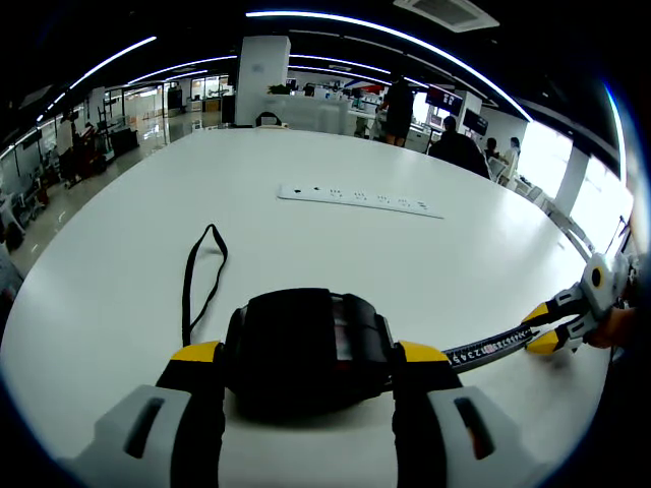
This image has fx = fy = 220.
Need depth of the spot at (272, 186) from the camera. 13.3 inches.
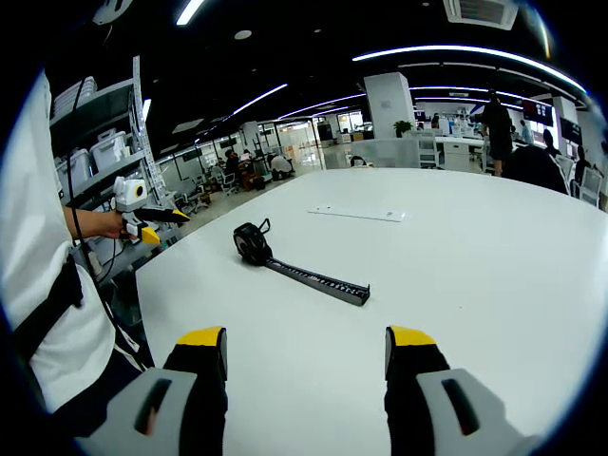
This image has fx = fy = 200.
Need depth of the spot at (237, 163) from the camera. 178.6 inches.
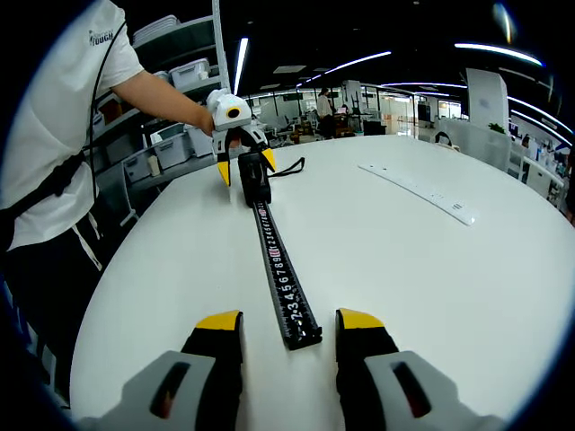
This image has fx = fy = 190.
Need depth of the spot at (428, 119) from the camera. 165.5 inches.
